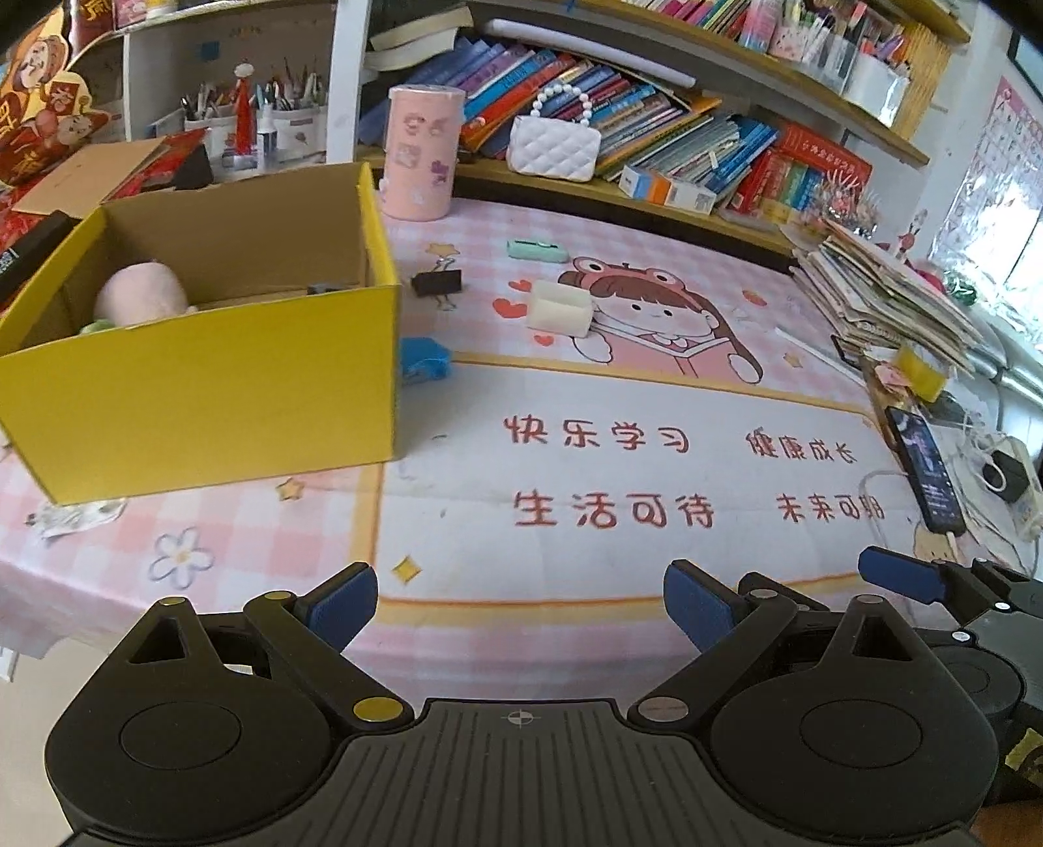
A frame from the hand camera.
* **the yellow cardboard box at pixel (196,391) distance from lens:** 20 centimetres
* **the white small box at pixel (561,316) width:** 6 centimetres
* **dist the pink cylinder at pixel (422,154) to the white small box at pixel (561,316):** 28 centimetres
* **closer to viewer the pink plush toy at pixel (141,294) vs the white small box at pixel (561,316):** The pink plush toy
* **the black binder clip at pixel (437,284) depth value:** 42 centimetres
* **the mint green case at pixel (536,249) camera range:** 51 centimetres
